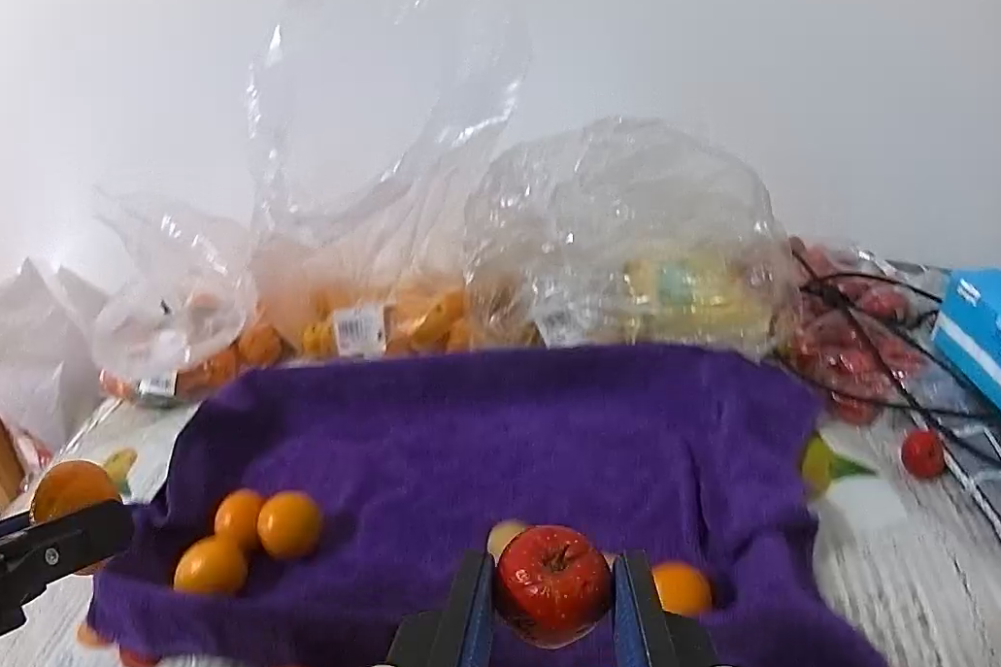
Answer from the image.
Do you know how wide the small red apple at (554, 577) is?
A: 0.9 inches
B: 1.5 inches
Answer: A
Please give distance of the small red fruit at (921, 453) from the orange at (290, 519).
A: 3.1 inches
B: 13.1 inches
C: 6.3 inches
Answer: B
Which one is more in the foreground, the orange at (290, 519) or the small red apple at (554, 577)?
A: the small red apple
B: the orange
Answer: A
